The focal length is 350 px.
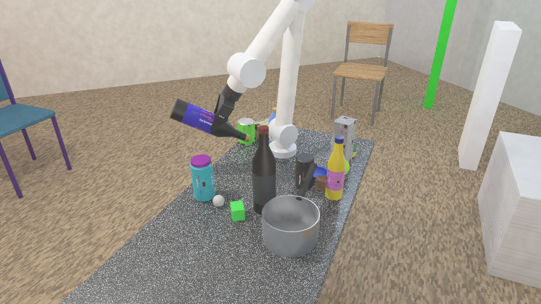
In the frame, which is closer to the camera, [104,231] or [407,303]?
[407,303]

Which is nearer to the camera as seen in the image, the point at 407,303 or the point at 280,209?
the point at 280,209

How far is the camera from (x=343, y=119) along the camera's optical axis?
4.545 ft

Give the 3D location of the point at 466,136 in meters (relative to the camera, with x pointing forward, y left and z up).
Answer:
(2.616, -1.447, 0.118)

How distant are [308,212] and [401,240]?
3.627ft

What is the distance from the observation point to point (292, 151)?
148.5 centimetres

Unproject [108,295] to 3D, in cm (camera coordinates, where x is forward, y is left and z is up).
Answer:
(89.1, 40.6, -36.1)

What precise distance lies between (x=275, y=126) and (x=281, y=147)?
0.09 m

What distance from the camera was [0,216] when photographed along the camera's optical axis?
215.6cm

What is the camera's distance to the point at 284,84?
1368 mm

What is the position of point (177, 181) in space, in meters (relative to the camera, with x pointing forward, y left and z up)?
(2.494, 0.652, -0.206)

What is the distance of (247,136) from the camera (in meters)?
1.35

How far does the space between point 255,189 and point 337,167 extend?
0.923 feet

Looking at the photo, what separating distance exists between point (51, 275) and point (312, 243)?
4.784 ft

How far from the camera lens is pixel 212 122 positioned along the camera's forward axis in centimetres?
127.5

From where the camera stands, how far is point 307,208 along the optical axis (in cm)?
109.7

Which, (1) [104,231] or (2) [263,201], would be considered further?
(1) [104,231]

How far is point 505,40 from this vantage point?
7.127 ft

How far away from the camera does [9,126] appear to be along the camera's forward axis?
220.8 cm

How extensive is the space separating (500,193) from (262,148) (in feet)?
4.74

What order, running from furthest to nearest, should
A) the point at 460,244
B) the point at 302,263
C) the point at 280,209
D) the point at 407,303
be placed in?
1. the point at 460,244
2. the point at 407,303
3. the point at 280,209
4. the point at 302,263

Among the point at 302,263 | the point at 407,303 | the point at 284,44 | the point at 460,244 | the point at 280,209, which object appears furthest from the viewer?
the point at 460,244

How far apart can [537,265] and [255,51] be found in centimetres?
161.3
